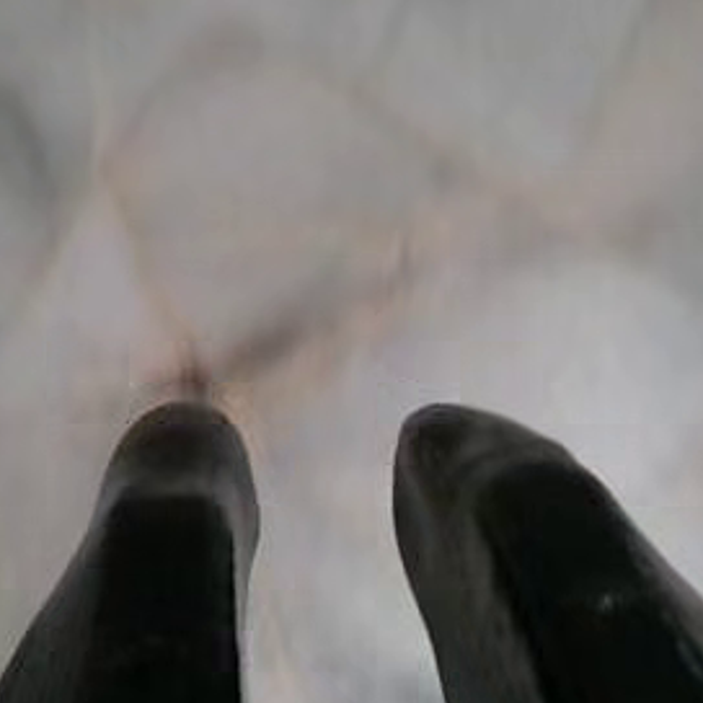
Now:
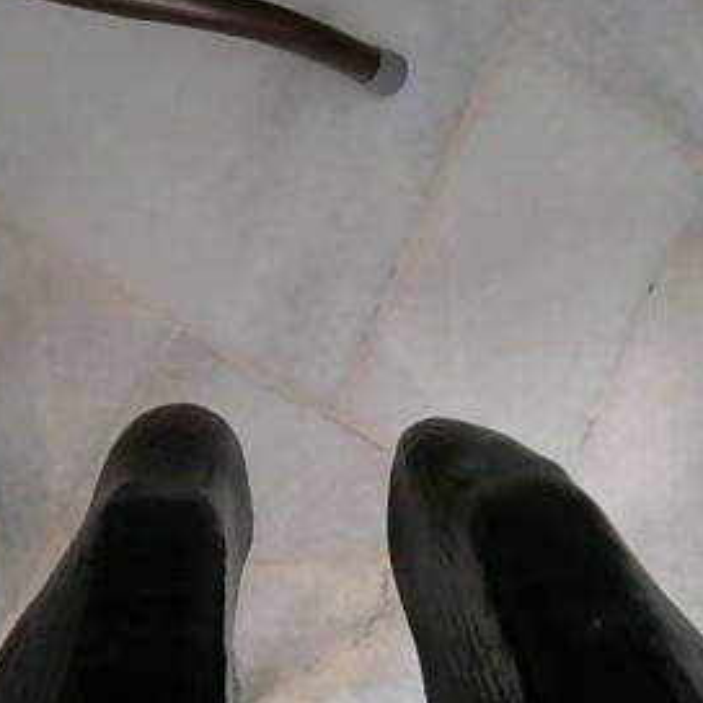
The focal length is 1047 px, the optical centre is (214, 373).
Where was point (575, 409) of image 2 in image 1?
[582, 107]
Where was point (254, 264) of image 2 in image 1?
out of view
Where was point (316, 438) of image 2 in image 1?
[344, 118]
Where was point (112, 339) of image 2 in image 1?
[159, 21]
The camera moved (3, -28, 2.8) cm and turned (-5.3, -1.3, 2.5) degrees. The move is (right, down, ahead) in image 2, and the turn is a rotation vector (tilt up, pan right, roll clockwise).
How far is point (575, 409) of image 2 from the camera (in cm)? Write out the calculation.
Match in image 1: (582, 107)
Lens distortion: small
Corrected for the turn = (582, 107) rotated by (5.3, 1.3, -2.5) degrees = (606, -19)
Shift in y = -19 - 409 = -428 px
Pixels from centre = -19 - 373 = -392 px
Depth = (focal length * move down - pixels from centre * move ahead) / shift = (1047 * (-28) - (-392) * 2.8) / (-428) = (-29316 - (-1097.6)) / (-428) = -28218.4 / (-428) = 65.9 cm
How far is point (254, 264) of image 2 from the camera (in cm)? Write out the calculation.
Match in image 1: out of view, so can't triangulate
Depth by eye: about 65.8 cm
